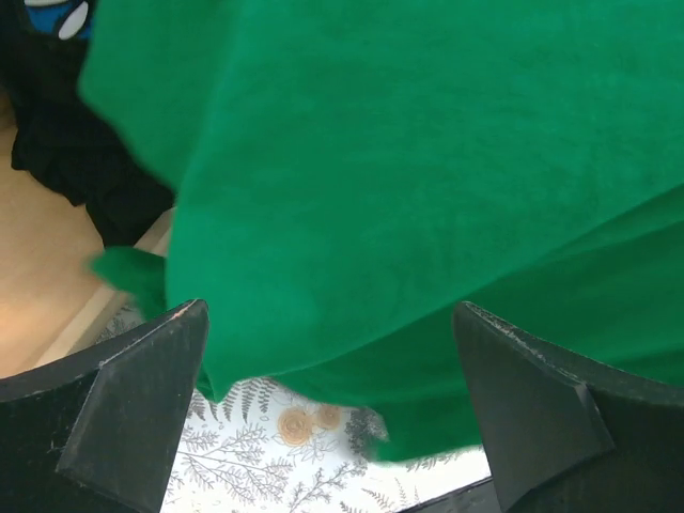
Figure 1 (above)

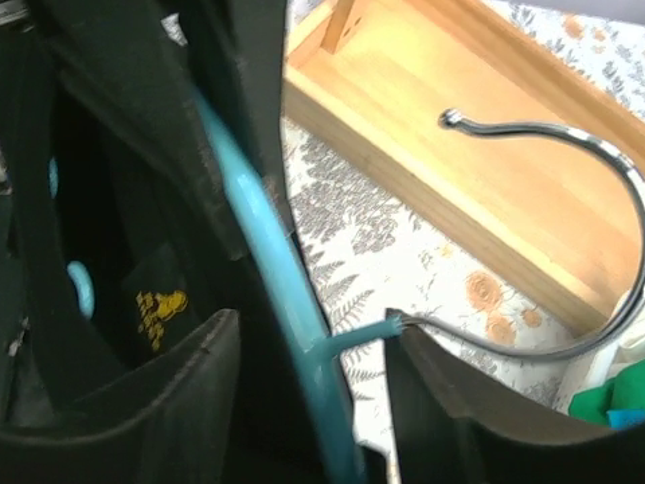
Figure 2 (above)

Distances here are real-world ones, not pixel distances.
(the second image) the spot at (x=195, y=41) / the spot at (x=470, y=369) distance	0.109 metres
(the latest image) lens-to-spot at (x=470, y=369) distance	0.099 metres
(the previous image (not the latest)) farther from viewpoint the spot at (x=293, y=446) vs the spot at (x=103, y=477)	The spot at (x=293, y=446)
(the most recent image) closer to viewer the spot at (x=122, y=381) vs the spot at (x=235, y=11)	The spot at (x=122, y=381)
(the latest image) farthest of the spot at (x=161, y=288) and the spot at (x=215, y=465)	The spot at (x=161, y=288)
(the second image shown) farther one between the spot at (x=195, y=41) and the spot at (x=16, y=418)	The spot at (x=16, y=418)
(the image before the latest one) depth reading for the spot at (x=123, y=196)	0.440 metres
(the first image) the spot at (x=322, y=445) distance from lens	0.465 metres
